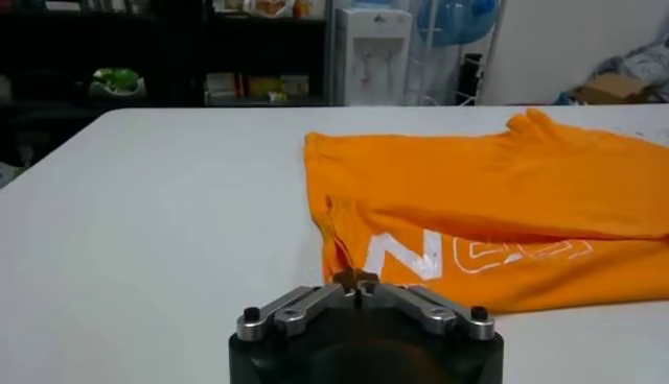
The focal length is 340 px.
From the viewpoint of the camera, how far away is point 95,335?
0.693ft

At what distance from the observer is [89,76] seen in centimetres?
152.8

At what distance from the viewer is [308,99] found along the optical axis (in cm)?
174.3

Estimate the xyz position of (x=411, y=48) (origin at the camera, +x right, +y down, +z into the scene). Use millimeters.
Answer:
(391, -778, 1814)

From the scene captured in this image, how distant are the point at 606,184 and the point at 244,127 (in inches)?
18.69

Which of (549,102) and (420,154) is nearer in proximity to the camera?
(420,154)

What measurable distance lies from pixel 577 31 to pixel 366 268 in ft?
8.222

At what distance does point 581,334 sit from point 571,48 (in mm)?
2473

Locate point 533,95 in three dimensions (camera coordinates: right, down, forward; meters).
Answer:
(1.278, -0.650, 2.221)

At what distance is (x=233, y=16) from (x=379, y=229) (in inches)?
57.10

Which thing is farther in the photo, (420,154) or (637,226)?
(420,154)

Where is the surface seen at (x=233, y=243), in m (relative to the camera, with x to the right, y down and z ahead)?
(-0.088, 0.041, 0.290)

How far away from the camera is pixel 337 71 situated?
164.5cm

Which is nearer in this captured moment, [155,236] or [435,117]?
[155,236]

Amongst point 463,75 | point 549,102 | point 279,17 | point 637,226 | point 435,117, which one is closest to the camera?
point 637,226

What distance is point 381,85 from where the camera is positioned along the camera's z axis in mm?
1650

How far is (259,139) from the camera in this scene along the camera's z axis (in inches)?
18.69

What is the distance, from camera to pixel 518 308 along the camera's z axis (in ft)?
0.783

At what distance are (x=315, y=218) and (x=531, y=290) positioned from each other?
0.183 m

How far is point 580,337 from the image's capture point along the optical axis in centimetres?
22.1

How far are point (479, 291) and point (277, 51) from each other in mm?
1734

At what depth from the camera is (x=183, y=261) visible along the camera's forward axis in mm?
269

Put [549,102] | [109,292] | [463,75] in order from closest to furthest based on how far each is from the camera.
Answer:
[109,292] → [463,75] → [549,102]
